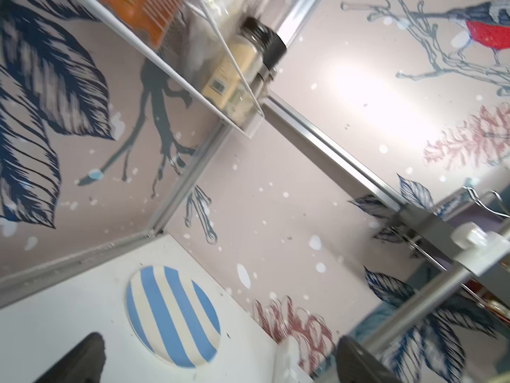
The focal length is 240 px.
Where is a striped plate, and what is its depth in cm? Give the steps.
Pixel: (171, 310)
Opposite edges: (136, 272), (209, 361)
Span in the image = sqrt((209 - 136)^2 + (361 - 272)^2) = 115 px
True span ≈ 19.3 cm
Distance = focal length * true span / span in the image = 240 * 19.3 / 115 = 40.3 cm
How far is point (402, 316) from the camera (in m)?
0.329
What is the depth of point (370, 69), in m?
0.505
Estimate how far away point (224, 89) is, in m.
0.308
